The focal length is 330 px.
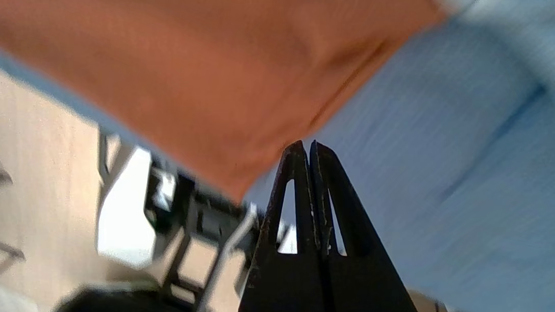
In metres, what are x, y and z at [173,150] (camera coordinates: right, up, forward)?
(-0.074, 0.004, 0.232)

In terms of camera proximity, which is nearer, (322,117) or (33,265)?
(322,117)

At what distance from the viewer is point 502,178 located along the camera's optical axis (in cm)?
19.4

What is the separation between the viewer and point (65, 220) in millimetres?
1297

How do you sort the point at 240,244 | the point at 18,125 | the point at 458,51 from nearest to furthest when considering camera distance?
the point at 458,51 < the point at 240,244 < the point at 18,125

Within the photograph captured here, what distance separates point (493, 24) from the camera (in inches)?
5.84

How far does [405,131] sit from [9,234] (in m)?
1.754

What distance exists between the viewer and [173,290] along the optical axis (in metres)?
0.756

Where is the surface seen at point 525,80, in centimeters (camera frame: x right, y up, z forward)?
(12.5, 3.8, 16.3)

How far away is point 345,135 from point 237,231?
0.624 m

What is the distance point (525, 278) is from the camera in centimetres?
23.2

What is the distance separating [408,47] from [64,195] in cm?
141.4

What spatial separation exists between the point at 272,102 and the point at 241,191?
78 millimetres

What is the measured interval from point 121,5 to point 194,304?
0.694 meters

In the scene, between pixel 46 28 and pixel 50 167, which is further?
pixel 50 167

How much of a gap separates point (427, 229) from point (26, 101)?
4.437 ft

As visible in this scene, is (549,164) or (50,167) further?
(50,167)

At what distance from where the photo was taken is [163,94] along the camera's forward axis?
0.673 feet

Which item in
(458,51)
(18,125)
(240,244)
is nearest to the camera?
(458,51)

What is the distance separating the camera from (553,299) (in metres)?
0.236

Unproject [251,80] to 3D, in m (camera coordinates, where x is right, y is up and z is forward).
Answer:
(-0.015, 0.043, 0.188)

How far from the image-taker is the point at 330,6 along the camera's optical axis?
0.156 m

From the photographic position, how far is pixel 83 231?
1297 millimetres
